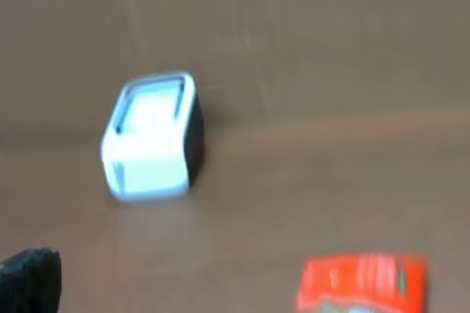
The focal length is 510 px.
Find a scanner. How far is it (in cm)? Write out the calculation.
Position in the image: (150, 137)
Opposite edges: (101, 141), (202, 131)
Span in the image = sqrt((202 - 101)^2 + (141 - 131)^2) = 101 px
Actual span ≈ 10.9 cm
Depth = focal length * actual span / span in the image = 510 * 10.9 / 101 = 55.0 cm
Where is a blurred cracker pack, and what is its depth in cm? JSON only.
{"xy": [357, 310], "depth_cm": 29.5}
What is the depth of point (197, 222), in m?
0.477
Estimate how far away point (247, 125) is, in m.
0.667
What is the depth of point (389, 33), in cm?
60.1
